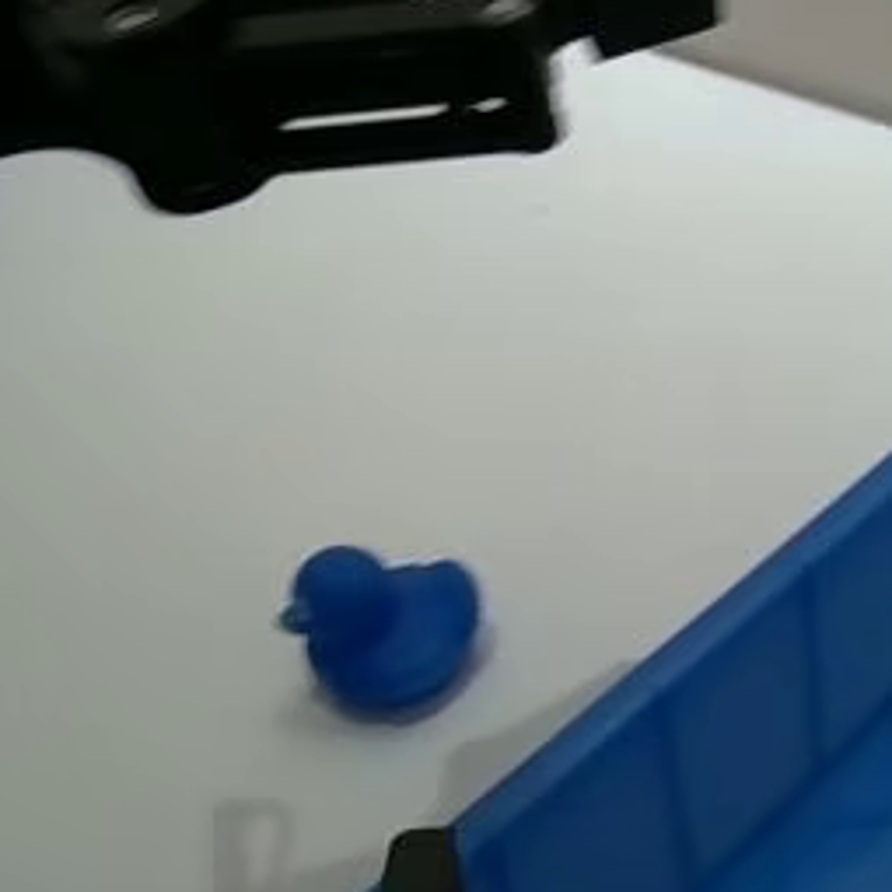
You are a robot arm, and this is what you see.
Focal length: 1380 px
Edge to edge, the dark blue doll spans 0.053m.
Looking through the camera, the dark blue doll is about 0.370m away.
